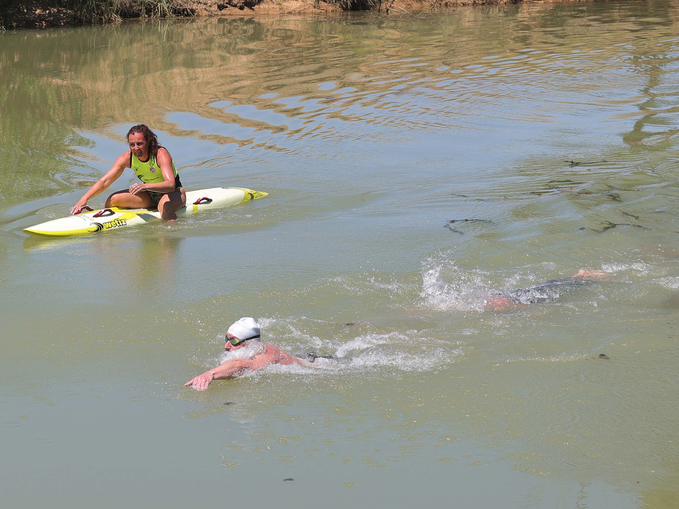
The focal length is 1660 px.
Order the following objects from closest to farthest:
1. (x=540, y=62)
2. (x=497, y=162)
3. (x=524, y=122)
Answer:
(x=497, y=162)
(x=524, y=122)
(x=540, y=62)

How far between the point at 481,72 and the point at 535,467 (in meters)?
25.1

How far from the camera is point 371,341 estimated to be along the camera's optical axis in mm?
11331

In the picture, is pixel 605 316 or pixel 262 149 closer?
pixel 605 316

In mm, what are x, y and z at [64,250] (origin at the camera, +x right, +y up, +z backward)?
(-2609, 39, -15694)

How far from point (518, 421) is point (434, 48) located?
3080cm

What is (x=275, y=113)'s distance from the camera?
2758 centimetres

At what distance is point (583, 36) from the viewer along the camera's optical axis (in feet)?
135

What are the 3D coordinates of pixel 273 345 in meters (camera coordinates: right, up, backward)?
(-0.42, -0.58, -10.62)

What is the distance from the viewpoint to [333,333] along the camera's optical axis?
1170 centimetres

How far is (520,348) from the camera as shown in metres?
11.0

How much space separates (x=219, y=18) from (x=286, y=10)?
114 inches

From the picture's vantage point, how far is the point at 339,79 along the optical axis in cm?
3300

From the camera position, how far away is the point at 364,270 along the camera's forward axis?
1405 cm

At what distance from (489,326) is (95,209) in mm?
7409

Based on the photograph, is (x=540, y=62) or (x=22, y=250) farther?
(x=540, y=62)

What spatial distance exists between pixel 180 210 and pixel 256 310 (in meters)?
5.47

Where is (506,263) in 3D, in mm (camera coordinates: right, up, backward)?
(1418, -75, -14077)

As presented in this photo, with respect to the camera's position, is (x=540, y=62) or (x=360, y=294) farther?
(x=540, y=62)

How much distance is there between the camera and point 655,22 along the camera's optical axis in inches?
1782

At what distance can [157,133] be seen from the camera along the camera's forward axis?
2522cm

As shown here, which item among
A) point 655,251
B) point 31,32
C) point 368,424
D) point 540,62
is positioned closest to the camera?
point 368,424

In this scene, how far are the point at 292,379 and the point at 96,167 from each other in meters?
11.8
